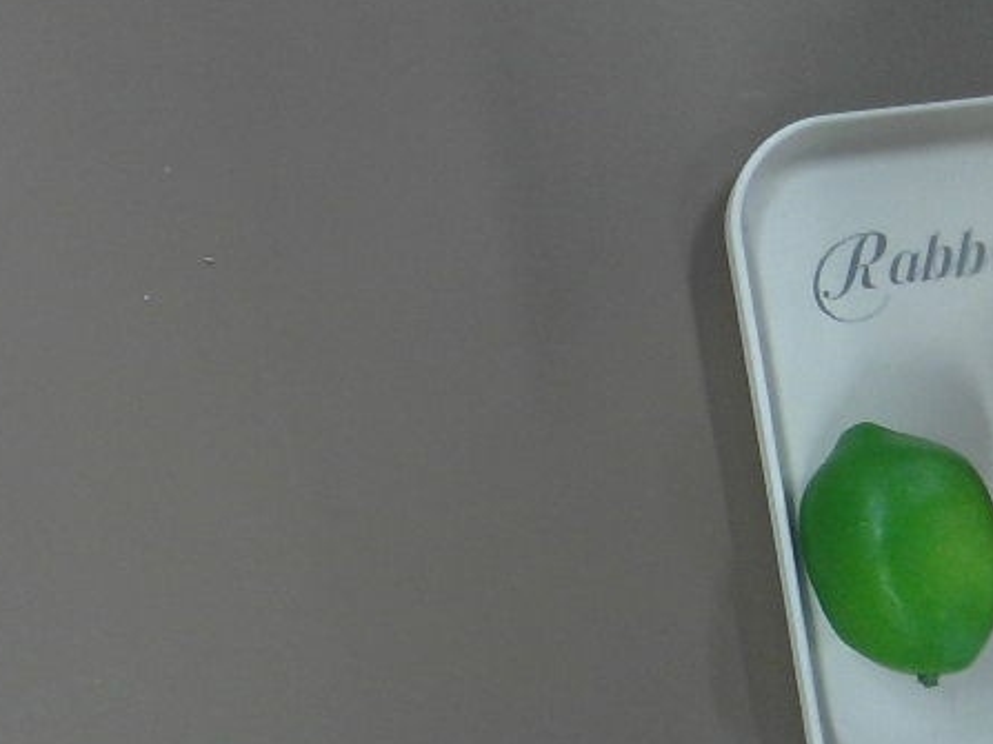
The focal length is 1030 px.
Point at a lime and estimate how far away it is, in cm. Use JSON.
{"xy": [905, 549], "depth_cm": 28.2}
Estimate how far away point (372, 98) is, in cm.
32.1
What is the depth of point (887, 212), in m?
0.328
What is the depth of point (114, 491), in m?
0.311
